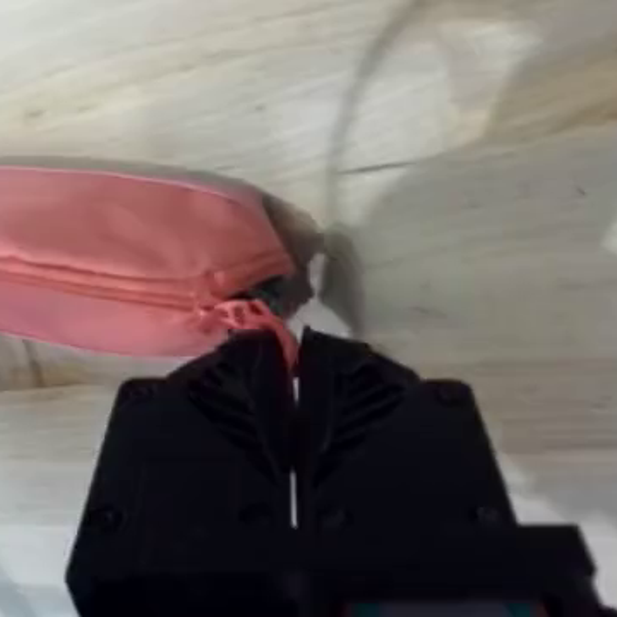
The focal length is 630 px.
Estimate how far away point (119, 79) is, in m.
0.295
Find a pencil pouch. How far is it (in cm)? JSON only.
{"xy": [108, 263], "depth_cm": 22.3}
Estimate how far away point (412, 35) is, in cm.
25.0
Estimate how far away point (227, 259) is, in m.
0.232
